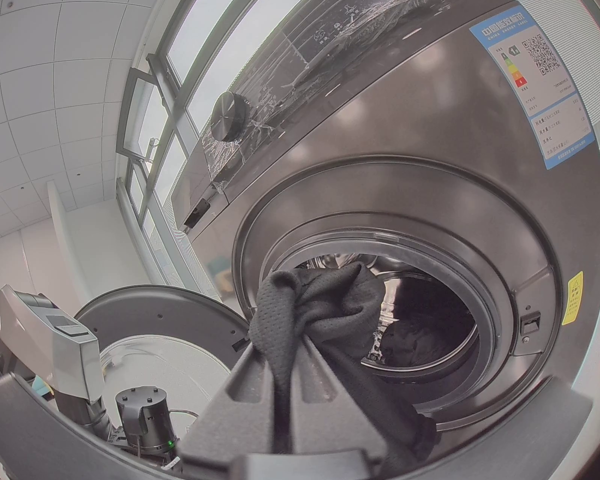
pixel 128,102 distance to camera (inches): 54.4
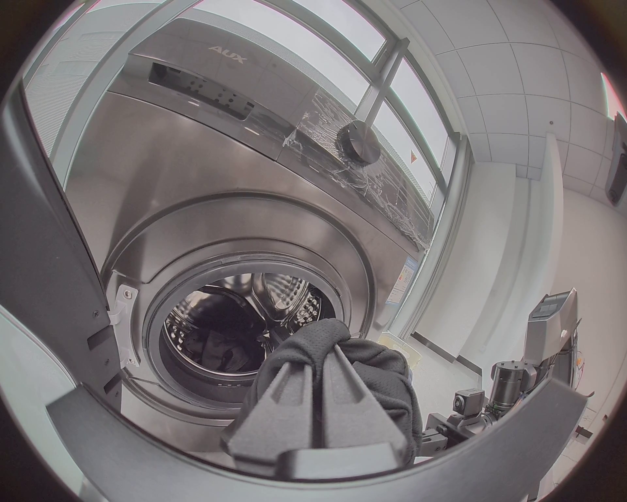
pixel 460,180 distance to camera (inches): 63.6
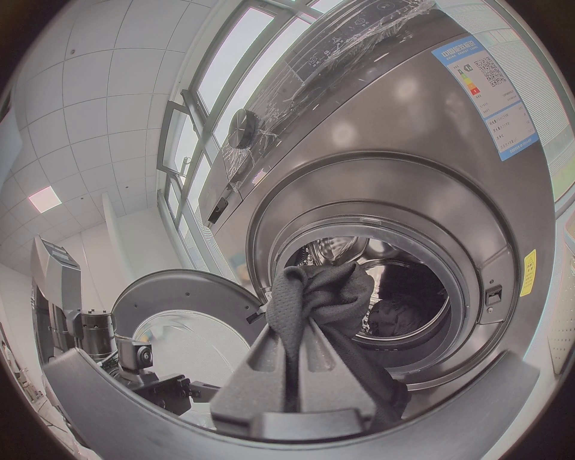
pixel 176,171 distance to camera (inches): 93.9
